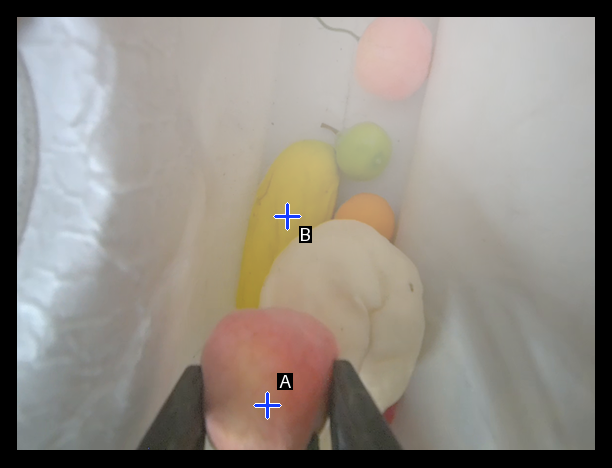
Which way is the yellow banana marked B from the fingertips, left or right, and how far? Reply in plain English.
The horizontal offset in the image from the tool tip to the yellow banana marked B is 1.2cm to the right.

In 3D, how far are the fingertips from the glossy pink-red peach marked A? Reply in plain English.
The gap between the jaw tips and the glossy pink-red peach marked A is about 1.7cm.

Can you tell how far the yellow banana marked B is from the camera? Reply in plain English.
The estimated depth of the yellow banana marked B from the camera is 17.8cm.

